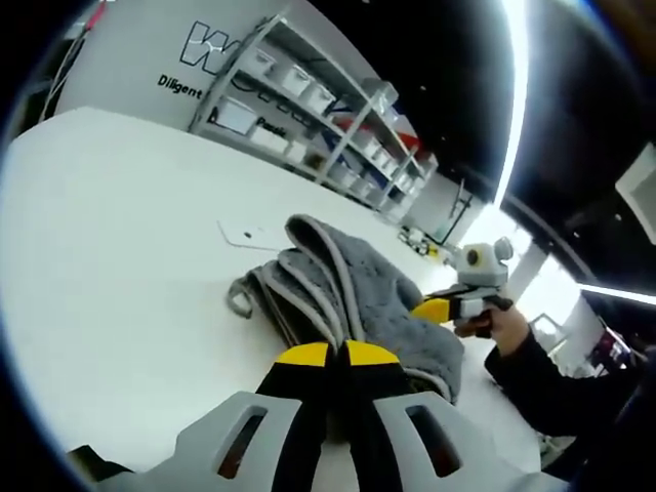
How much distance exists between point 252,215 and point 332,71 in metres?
2.299

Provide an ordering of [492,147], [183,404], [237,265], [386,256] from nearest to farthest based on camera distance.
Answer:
1. [183,404]
2. [237,265]
3. [386,256]
4. [492,147]

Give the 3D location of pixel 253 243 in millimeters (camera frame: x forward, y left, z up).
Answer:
(240, 90, 2)

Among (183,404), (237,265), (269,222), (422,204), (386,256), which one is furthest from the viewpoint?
(422,204)

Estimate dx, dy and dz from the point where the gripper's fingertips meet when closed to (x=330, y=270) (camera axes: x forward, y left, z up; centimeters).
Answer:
(2.2, -0.2, 3.4)

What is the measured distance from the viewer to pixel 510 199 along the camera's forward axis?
3773 millimetres

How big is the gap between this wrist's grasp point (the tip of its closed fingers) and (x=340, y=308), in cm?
1.6

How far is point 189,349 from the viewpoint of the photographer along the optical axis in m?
0.095

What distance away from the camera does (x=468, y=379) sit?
227mm

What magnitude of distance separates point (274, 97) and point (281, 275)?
263.3 centimetres

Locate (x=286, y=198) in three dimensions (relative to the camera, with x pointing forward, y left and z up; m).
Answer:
(0.494, 0.105, 0.109)

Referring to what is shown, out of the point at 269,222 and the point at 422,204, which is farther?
the point at 422,204

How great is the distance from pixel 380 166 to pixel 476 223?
378.3 centimetres

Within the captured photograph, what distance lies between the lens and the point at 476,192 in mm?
5087

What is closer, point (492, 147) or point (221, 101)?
point (221, 101)

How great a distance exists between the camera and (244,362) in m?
0.112

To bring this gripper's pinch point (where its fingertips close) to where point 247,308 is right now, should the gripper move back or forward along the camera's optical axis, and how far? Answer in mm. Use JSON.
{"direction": "forward", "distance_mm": 30}

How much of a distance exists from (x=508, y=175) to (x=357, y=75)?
2.972 meters

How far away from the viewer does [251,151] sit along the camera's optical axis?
7.511 feet

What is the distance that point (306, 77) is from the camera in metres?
1.512

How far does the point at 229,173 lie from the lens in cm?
41.5

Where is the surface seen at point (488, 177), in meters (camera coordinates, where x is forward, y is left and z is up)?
(3.856, -3.587, 1.538)

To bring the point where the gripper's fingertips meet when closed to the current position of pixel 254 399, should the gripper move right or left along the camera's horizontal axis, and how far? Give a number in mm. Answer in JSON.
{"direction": "left", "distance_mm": 27}

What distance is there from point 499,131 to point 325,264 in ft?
12.080

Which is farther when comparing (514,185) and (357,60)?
(514,185)

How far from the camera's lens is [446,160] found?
15.376 ft

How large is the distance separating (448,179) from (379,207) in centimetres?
304.5
